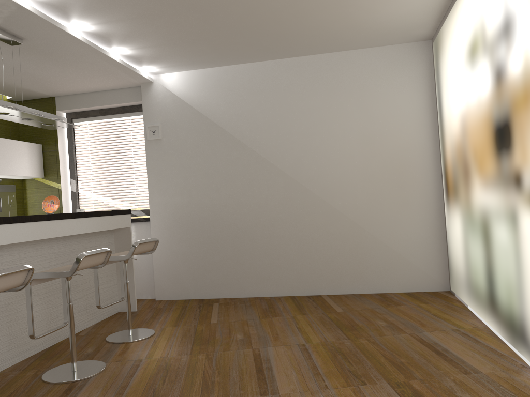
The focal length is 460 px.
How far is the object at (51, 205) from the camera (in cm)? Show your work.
Edges: (51, 195), (51, 213)
Actual size ~ 18.0 cm
Size in pixels = 213 - 195 = 18 px
Distance = focal length * actual size / size in pixels = 460 * 18.0 / 18 = 460.0 cm
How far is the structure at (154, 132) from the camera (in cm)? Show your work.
Edges: (154, 125), (154, 139)
Actual size ~ 17.5 cm
Size in pixels = 139 - 125 = 14 px
Distance = focal length * actual size / size in pixels = 460 * 17.5 / 14 = 575.0 cm
